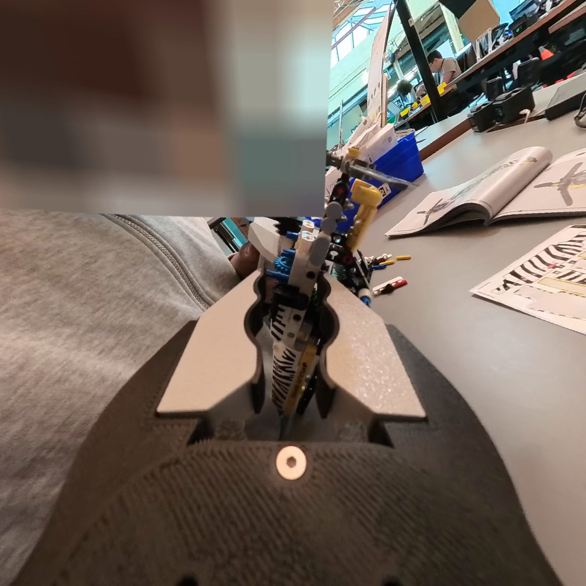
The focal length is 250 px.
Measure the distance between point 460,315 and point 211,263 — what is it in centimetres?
25.4

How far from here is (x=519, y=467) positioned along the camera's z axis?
0.392ft

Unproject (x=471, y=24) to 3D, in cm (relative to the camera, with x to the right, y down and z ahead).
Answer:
(142.3, -214.0, 195.8)

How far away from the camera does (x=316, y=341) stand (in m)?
0.153

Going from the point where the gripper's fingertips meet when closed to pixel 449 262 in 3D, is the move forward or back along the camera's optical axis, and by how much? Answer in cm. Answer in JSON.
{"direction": "forward", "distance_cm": 12.7}

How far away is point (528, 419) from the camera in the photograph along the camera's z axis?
0.131 meters

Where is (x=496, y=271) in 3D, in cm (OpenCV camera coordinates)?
(18.8, -2.0, 22.7)

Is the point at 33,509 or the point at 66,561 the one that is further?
the point at 33,509

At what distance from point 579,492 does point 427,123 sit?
463.5 centimetres

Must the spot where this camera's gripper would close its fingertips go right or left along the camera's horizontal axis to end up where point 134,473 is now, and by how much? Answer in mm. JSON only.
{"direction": "left", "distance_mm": 33}

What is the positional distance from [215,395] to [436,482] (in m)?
0.053

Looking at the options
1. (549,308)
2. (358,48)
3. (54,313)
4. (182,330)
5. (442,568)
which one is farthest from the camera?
(358,48)

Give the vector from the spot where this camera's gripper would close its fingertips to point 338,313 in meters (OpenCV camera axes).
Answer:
(0.018, 0.023, -0.055)

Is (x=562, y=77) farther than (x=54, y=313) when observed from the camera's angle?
Yes

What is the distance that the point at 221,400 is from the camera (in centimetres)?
6.5

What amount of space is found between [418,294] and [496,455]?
9.21 inches

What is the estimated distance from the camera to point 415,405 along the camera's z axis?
0.212ft

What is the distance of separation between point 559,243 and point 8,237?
1.294 ft

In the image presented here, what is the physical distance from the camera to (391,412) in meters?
0.063

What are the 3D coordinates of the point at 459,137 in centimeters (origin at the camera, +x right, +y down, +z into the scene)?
(48.7, -45.4, 71.8)

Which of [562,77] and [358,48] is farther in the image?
[358,48]

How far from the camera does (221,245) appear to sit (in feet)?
8.423

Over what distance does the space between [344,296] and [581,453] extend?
0.129m

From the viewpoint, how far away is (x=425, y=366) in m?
0.076

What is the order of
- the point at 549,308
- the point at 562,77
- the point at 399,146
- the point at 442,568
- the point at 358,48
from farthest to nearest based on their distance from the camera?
the point at 358,48, the point at 562,77, the point at 399,146, the point at 549,308, the point at 442,568

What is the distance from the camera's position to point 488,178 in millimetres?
316

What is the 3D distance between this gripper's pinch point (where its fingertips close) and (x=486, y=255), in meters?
0.225
